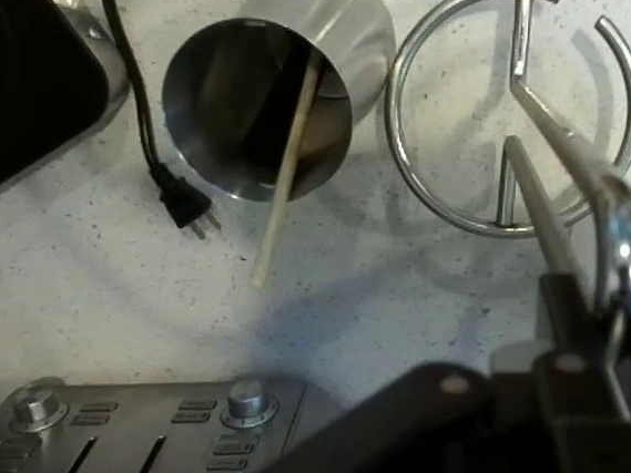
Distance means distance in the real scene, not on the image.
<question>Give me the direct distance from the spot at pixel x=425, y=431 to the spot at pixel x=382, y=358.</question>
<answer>About 48.7 cm.</answer>
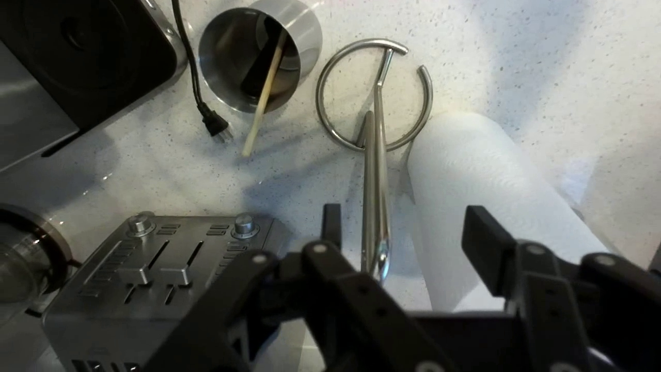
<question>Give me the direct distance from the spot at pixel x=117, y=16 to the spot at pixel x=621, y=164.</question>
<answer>About 62.3 cm.</answer>
